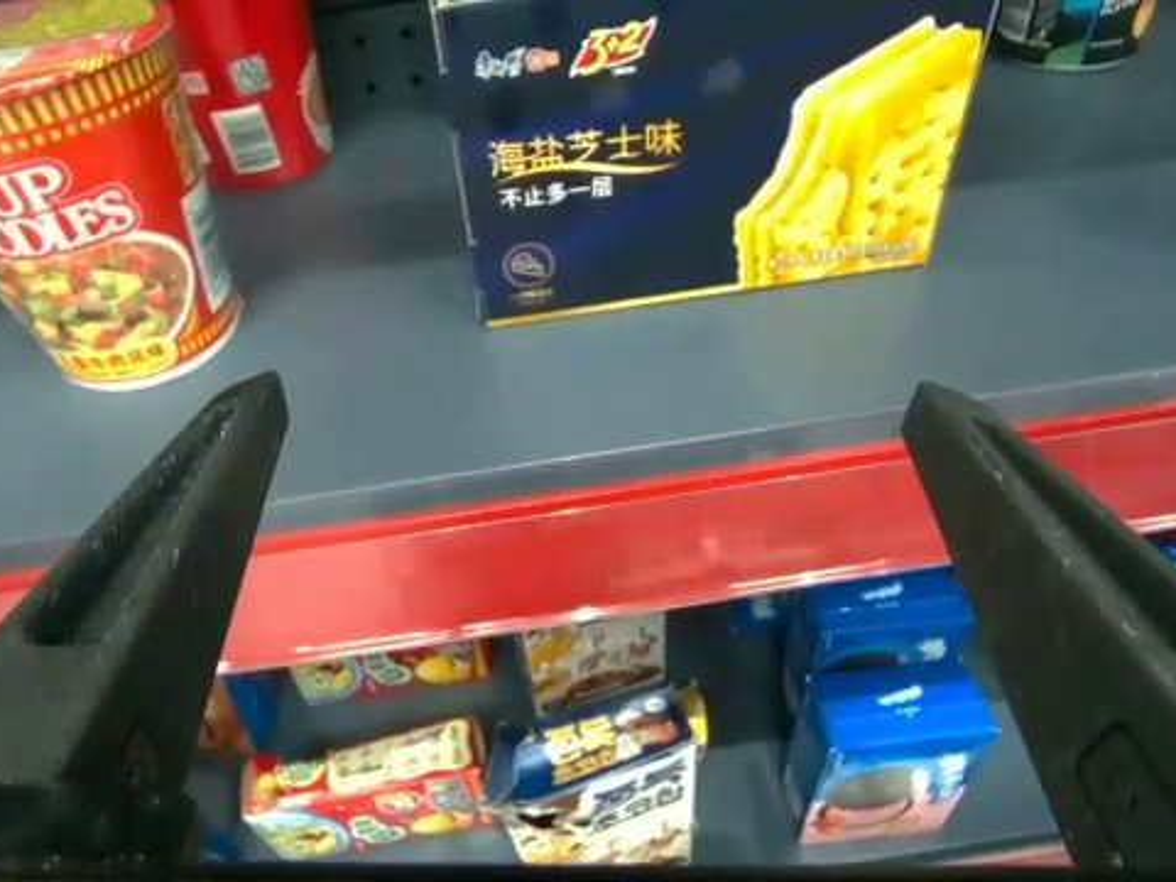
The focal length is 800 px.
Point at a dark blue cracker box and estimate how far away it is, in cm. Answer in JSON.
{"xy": [714, 160], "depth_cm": 25.2}
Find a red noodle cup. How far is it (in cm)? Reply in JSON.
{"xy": [57, 199], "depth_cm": 22.4}
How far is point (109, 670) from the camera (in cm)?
7.4
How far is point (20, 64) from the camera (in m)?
0.211
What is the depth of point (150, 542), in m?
0.092
